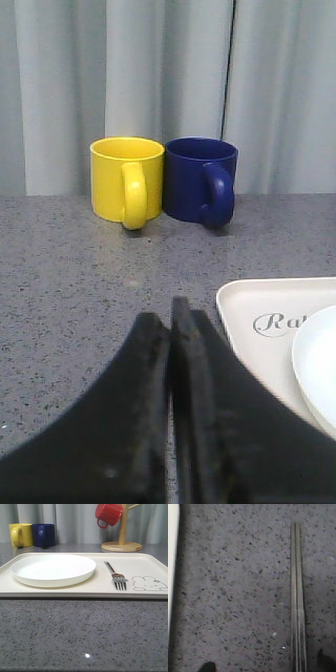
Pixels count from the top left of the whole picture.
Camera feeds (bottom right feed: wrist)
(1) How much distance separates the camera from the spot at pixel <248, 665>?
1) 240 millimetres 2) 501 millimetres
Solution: 1
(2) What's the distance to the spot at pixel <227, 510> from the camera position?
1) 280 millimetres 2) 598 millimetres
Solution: 1
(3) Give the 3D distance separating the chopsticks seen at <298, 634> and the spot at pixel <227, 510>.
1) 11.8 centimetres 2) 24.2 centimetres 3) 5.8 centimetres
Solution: 1
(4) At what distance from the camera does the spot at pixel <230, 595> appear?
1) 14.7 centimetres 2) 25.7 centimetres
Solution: 2
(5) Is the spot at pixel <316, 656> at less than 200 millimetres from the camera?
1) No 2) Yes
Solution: 1
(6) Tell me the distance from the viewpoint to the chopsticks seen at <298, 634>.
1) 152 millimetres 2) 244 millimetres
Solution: 2
